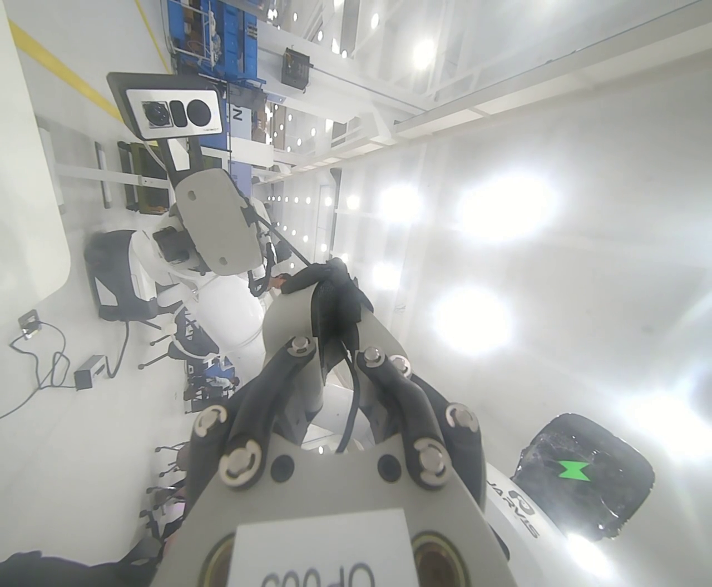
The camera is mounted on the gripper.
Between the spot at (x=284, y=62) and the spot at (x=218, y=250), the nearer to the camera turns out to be the spot at (x=218, y=250).
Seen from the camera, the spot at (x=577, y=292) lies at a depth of 2.88 m.
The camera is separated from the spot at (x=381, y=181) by 5.44 m.
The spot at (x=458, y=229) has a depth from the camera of 4.11 m.
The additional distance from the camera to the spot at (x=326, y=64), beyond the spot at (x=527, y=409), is 1.25 m.
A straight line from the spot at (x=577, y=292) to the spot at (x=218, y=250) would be 3.91 m long.
